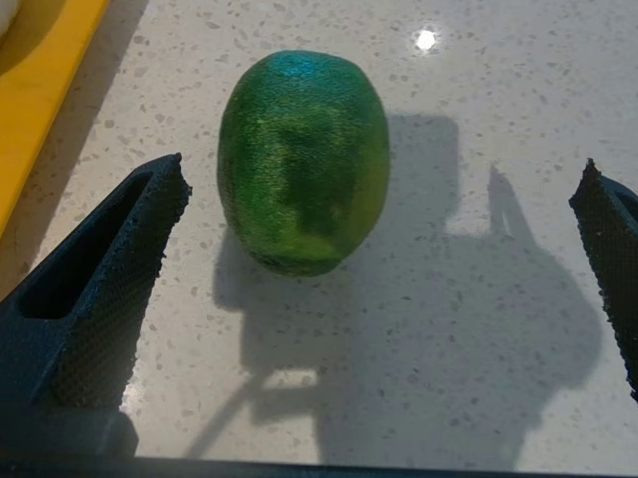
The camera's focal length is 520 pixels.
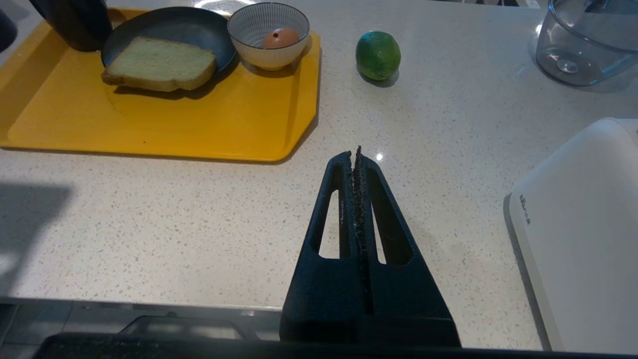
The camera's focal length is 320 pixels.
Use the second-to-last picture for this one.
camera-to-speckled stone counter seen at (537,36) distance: 26 cm
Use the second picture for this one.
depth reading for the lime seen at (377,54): 46 cm
